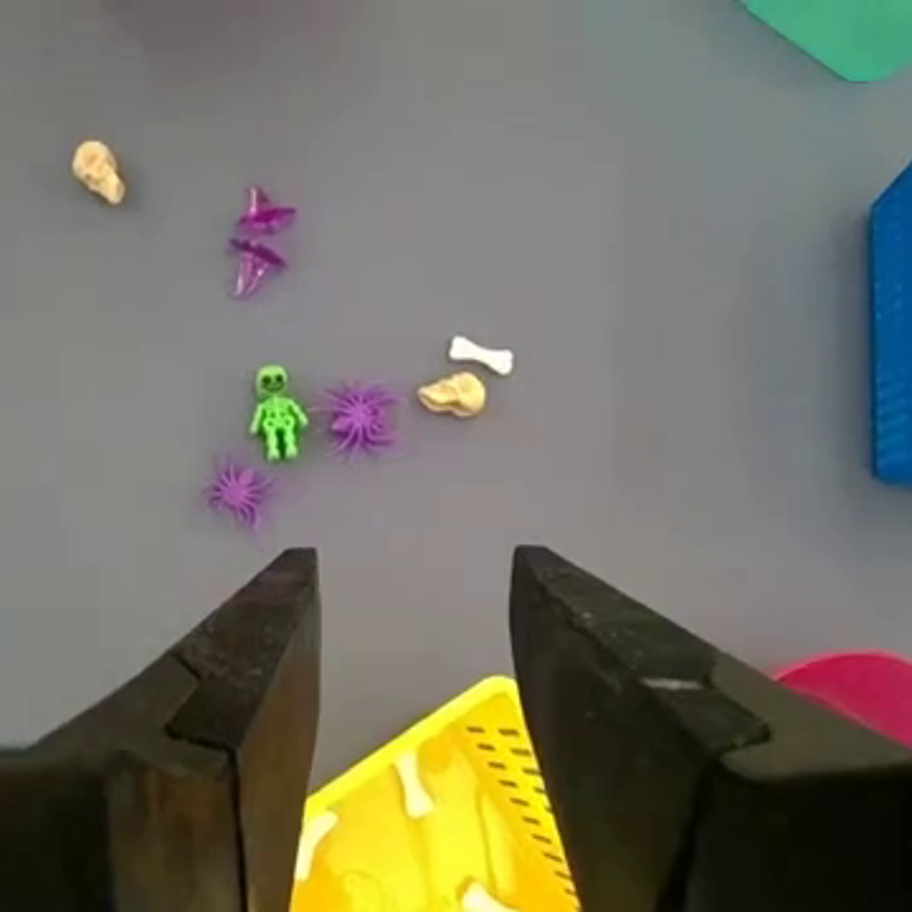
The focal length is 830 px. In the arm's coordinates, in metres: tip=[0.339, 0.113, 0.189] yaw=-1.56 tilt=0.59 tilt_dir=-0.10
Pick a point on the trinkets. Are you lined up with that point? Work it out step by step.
Trinkets: pixel (279, 416)
Where the gripper would land: (333, 626)
Gap right in the picture ~ -0.021 m
Gap up in the picture ~ 0.073 m
Picture right, in the arm's axes = (cos(yaw), sin(yaw)) = (cos(-1.56), sin(-1.56)) = (0.011, -1.000)
Picture up, in the arm's axes = (-sin(yaw), cos(yaw)) = (1.000, 0.011)
Move = gap right * picture right + gap up * picture up = -0.021 * (0.011, -1.000) + 0.073 * (1.000, 0.011) = (0.073, 0.022) m
Target = tip + move = (0.339, 0.113) + (0.073, 0.022) = (0.412, 0.135) m
Distance to move = sqrt(0.073**2 + 0.022**2) = 0.076 m
Lined up (within 0.02 m)? 0.076 >= 0.02, so no
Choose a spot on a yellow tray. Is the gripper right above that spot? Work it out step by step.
Yellow tray: pixel (416, 776)
Where the gripper would land: (333, 626)
Gap right in the picture ~ 0.029 m
Gap up in the picture ~ -0.051 m
Picture right, in the arm's axes = (cos(yaw), sin(yaw)) = (cos(-1.56), sin(-1.56)) = (0.011, -1.000)
Picture up, in the arm's axes = (-sin(yaw), cos(yaw)) = (1.000, 0.011)
Move = gap right * picture right + gap up * picture up = 0.029 * (0.011, -1.000) + (-0.051) * (1.000, 0.011) = (-0.051, -0.030) m
Target = tip + move = (0.339, 0.113) + (-0.051, -0.030) = (0.288, 0.083) m
Distance to move = sqrt((-0.051)**2 + (-0.030)**2) = 0.059 m
Lined up (within 0.02 m)? 0.059 >= 0.02, so no
